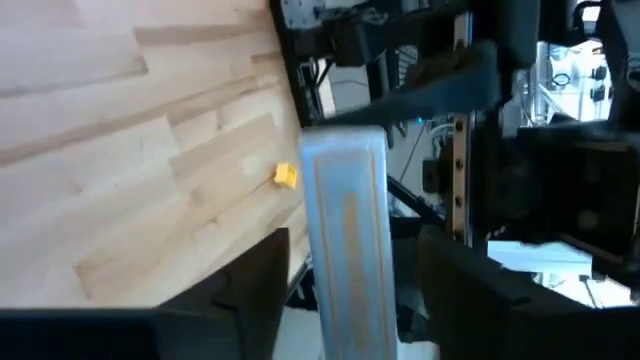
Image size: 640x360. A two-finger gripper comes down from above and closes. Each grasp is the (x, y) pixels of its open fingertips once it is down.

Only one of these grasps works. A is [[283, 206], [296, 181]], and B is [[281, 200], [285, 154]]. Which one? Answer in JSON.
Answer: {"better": "B", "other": "misses"}

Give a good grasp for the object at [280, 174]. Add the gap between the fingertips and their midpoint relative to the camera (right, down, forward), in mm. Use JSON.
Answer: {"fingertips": [[277, 153], [286, 198]], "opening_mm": 77, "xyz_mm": [-66, -11, 531]}

